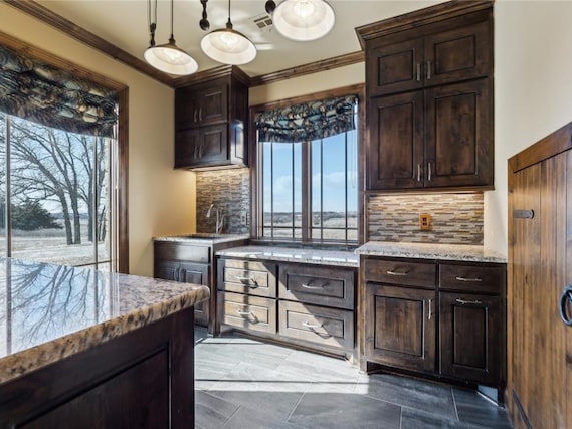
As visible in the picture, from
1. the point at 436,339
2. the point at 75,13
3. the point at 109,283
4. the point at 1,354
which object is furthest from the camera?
the point at 75,13

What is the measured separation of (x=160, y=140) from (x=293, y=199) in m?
1.69

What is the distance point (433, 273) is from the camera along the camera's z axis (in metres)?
2.05

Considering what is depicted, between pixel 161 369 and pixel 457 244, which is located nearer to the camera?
pixel 161 369

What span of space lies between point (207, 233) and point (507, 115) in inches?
131

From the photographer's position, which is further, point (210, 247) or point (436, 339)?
point (210, 247)

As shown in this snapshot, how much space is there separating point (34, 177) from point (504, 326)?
366cm

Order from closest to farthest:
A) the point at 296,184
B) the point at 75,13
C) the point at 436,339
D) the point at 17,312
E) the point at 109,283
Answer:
the point at 17,312, the point at 109,283, the point at 436,339, the point at 75,13, the point at 296,184

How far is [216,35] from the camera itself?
5.81 ft

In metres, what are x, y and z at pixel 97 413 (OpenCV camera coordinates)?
(-0.38, 0.40, 0.60)

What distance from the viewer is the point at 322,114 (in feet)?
10.1

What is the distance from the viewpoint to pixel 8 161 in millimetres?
2308

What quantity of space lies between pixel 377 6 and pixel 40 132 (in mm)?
2898

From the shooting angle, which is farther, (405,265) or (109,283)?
(405,265)

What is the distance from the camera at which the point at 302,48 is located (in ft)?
9.38

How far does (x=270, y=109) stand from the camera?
3425mm

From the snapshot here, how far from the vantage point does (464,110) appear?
222 centimetres

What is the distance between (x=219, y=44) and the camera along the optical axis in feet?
6.01

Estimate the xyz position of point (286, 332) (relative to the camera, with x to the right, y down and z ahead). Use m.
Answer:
(0.00, 1.07, 2.67)

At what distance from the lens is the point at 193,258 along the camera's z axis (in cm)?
312

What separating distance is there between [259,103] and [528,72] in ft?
8.50

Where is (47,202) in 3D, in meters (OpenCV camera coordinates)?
(-2.00, -0.10, 2.55)

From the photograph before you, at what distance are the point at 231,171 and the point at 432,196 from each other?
7.64 ft
